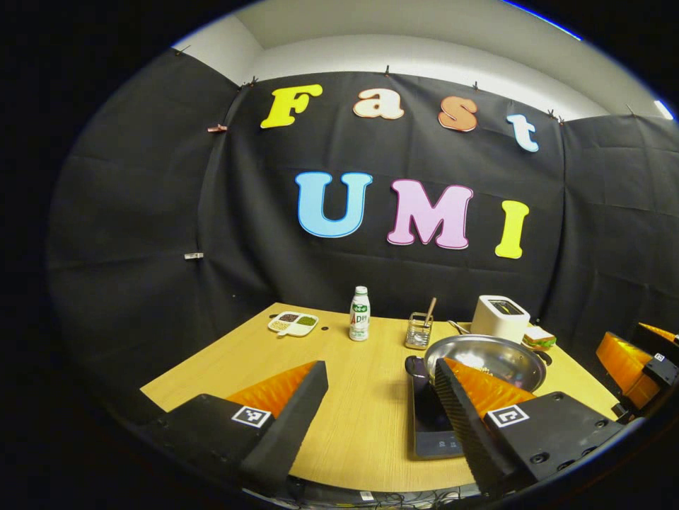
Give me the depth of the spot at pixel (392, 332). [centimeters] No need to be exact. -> approx. 77 centimeters
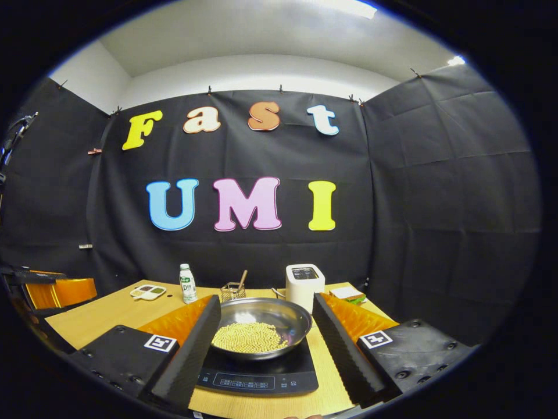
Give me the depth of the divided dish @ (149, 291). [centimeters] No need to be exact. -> approx. 67 centimeters
